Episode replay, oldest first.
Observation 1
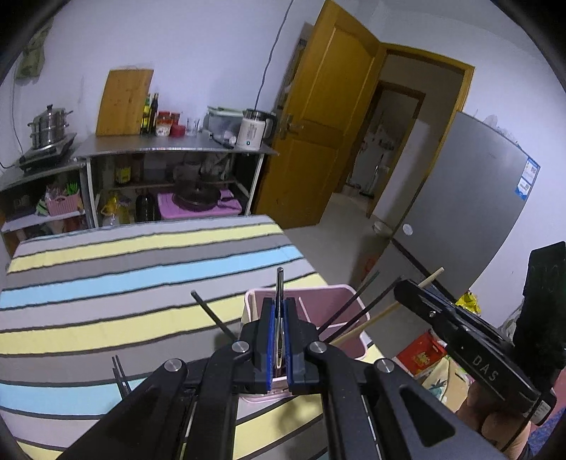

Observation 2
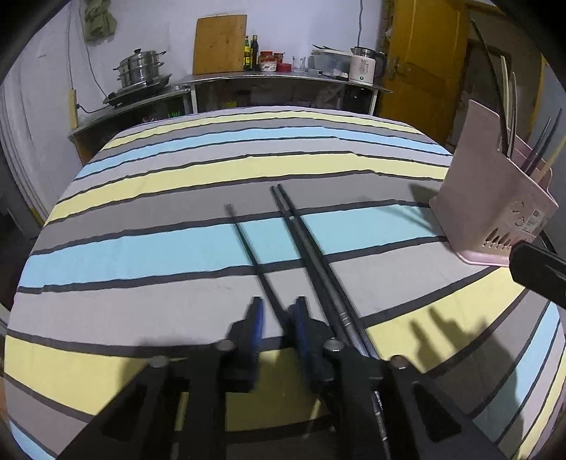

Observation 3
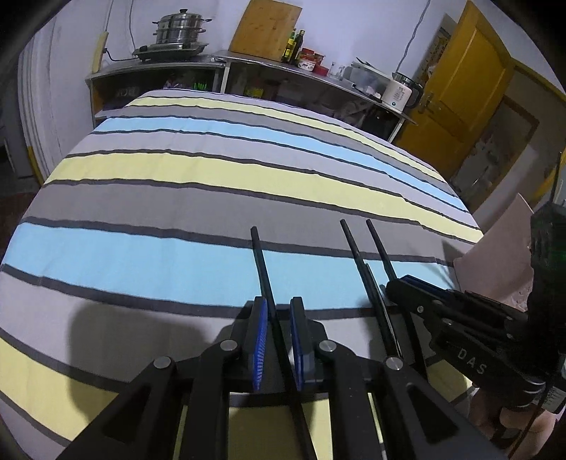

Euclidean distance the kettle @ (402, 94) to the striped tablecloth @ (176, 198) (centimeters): 128
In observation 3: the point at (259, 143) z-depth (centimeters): 24
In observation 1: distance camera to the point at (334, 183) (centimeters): 196
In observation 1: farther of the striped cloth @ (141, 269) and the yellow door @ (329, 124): yellow door
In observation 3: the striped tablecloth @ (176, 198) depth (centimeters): 15
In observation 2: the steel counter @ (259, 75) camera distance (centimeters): 81
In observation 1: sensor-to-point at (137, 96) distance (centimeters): 85
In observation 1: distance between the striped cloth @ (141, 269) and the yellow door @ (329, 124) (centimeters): 158
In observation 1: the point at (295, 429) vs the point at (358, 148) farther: point at (358, 148)
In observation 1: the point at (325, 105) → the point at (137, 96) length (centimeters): 125
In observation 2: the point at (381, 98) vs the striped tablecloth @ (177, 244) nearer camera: striped tablecloth @ (177, 244)
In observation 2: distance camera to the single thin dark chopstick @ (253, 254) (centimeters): 15
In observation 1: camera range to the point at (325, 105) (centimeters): 129
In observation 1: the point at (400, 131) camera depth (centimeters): 271
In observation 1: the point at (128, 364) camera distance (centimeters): 22
